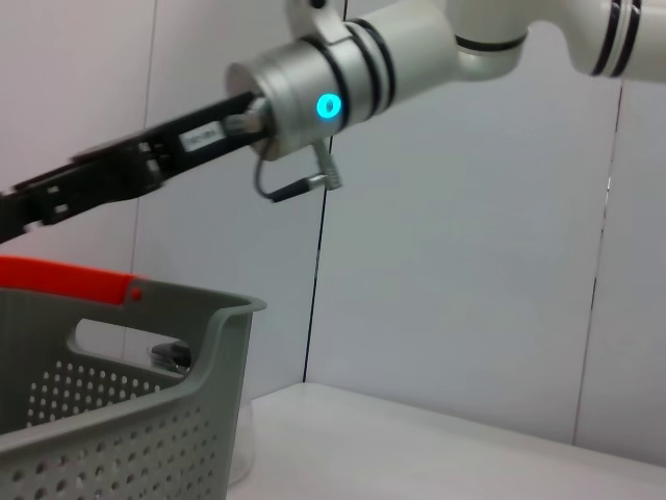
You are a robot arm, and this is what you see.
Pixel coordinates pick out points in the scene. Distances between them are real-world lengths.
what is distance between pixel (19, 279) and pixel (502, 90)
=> roughly 66.6cm
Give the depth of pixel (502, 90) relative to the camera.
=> roughly 88.2cm
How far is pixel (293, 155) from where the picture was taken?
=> roughly 88.3cm
